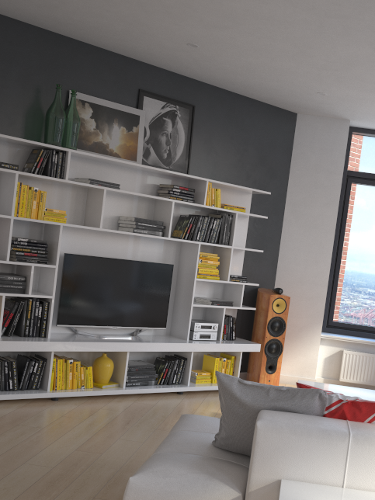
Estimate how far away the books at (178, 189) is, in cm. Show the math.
Endpoints: (158, 186), (195, 191)
True size: about 34.6 cm
Size in pixels = sqrt((195 - 158)^2 + (191 - 186)^2) = 37 px
Focal length: about 690 px
Distance = focal length * true size / size in pixels = 690 * 34.6 / 37 = 645.2 cm
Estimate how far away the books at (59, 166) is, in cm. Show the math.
Endpoints: (59, 151), (59, 178)
True size: about 21.8 cm
Size in pixels = 178 - 151 = 27 px
Distance = focal length * true size / size in pixels = 690 * 21.8 / 27 = 557.1 cm
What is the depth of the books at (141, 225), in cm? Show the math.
Endpoints: (117, 222), (164, 229)
True size: about 42.6 cm
Size in pixels = sqrt((164 - 117)^2 + (229 - 222)^2) = 48 px
Distance = focal length * true size / size in pixels = 690 * 42.6 / 48 = 612.4 cm
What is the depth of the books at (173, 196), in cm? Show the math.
Endpoints: (157, 195), (194, 198)
True size: about 34.7 cm
Size in pixels = sqrt((194 - 157)^2 + (198 - 195)^2) = 37 px
Distance = focal length * true size / size in pixels = 690 * 34.7 / 37 = 647.1 cm
